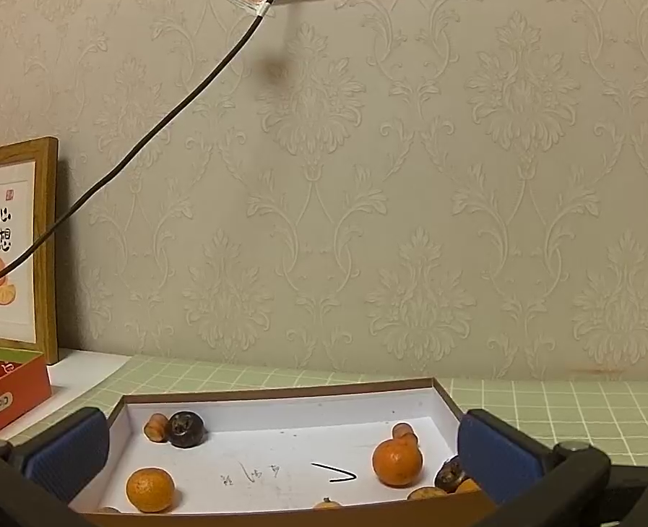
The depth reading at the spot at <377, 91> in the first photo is 638mm.
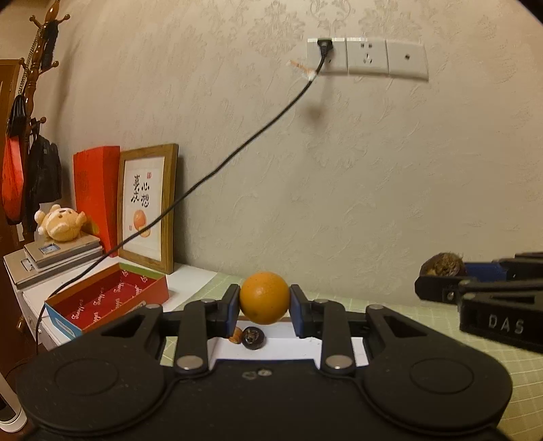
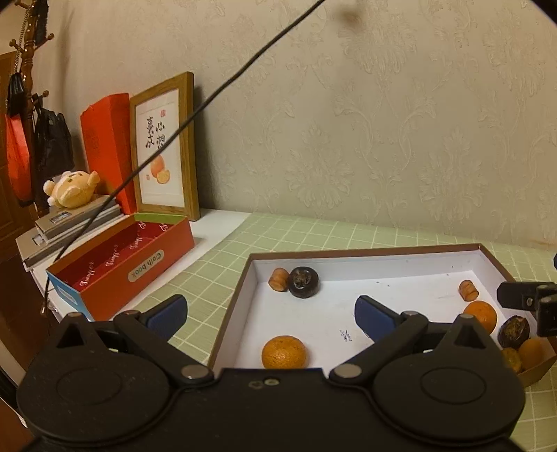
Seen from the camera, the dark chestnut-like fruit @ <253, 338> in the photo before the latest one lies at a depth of 377mm.
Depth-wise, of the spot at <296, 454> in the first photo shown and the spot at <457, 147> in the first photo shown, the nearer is the spot at <296, 454> in the first photo shown.
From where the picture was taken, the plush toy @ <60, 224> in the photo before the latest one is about 622mm away.
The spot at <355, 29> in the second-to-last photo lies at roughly 394mm from the camera.
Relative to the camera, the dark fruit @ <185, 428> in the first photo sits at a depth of 497mm.
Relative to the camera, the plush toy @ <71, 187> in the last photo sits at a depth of 576mm.
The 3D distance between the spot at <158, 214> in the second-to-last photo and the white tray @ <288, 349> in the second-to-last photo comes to 476mm.
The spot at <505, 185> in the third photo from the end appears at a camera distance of 621mm.
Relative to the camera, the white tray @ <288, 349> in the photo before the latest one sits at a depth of 380mm.
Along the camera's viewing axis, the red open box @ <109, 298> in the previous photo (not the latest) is 496mm out.
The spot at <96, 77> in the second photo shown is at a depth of 732mm.
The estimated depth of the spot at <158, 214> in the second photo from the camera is 636mm.
